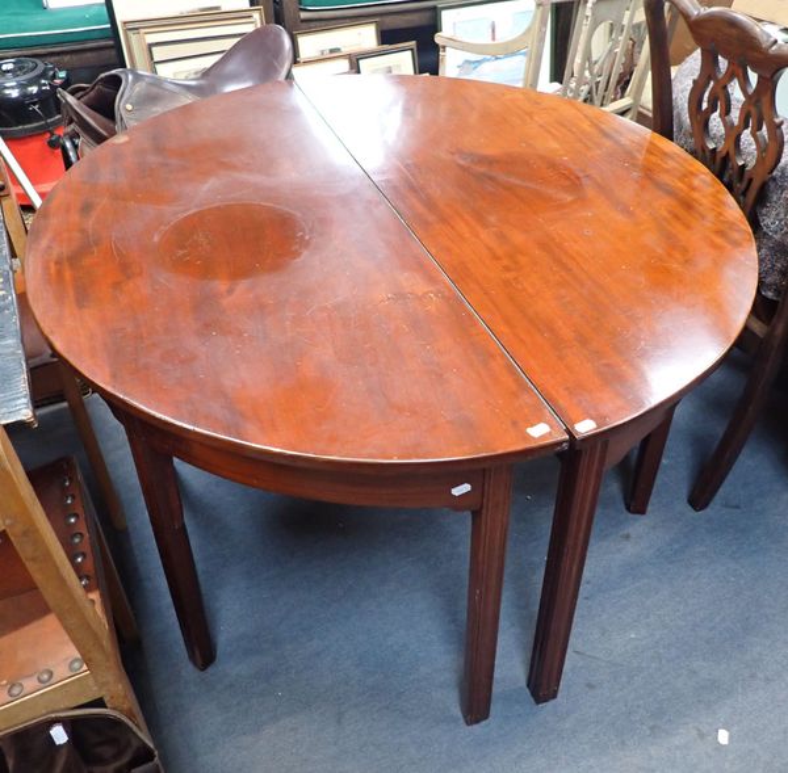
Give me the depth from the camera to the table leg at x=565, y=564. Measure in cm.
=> 173 cm.
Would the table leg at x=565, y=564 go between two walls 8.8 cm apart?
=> Yes.
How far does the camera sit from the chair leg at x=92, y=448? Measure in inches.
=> 84 in.
